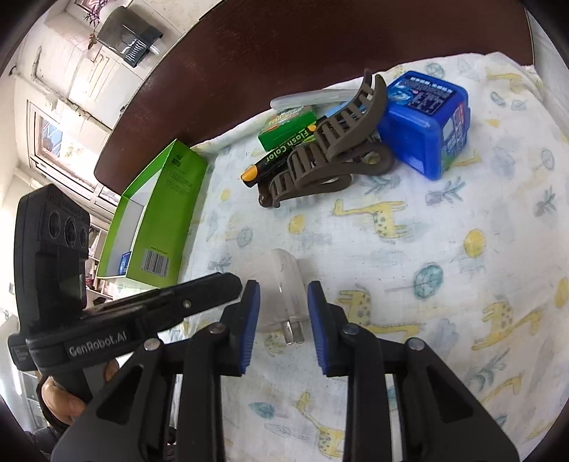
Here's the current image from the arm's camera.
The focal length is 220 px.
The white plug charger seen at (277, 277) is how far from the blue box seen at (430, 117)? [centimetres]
about 12.5 centimetres
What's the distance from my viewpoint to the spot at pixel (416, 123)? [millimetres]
about 89 millimetres
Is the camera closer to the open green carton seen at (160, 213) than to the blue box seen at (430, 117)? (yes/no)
no
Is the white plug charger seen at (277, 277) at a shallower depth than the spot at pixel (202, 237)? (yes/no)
yes
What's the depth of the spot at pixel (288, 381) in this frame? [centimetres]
about 12.0 centimetres
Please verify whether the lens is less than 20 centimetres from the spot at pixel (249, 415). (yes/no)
yes
